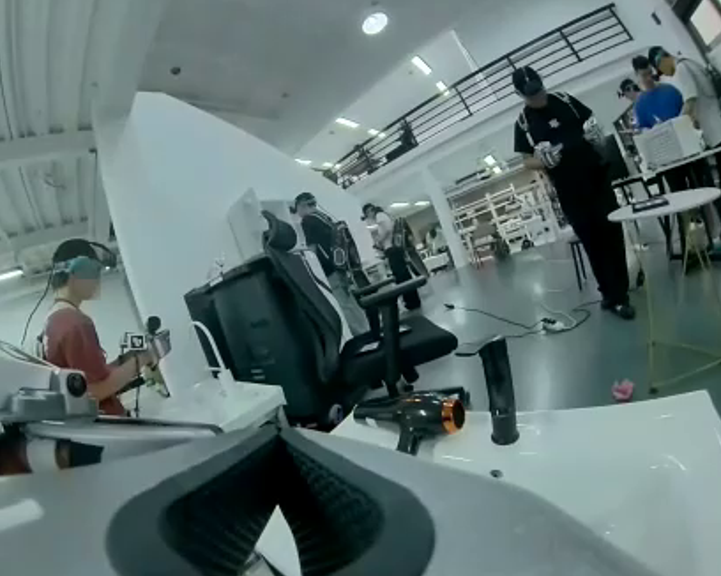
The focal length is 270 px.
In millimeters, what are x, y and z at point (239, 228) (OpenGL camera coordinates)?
(-1204, 623, -2504)

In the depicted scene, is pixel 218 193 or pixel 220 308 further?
pixel 218 193

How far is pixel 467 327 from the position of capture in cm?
234.1

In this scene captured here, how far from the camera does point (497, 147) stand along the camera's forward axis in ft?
16.14

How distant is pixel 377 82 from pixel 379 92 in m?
0.24

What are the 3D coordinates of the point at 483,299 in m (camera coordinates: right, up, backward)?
(1.316, -0.115, -2.910)

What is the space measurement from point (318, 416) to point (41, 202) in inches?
128.60

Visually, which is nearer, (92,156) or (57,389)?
(57,389)

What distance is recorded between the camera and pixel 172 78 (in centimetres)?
324.8

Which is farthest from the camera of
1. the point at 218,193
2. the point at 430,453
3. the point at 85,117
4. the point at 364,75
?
the point at 364,75

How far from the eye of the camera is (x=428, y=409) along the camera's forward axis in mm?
443

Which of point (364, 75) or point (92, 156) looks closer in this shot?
point (92, 156)

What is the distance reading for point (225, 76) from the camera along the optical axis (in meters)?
3.85

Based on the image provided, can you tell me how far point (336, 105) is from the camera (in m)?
5.53

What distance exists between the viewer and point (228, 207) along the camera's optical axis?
2.47 m

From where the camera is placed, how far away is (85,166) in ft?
4.89

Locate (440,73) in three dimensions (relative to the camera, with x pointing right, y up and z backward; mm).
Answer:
(1906, 4361, -4895)

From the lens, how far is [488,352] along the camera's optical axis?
1.276ft

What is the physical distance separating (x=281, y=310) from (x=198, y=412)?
62.2 centimetres

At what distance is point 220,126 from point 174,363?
9.342 feet

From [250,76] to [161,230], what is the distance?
15.718 ft

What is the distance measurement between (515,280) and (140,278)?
11.998 ft

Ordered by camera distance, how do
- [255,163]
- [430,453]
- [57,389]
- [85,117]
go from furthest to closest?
[255,163]
[85,117]
[430,453]
[57,389]
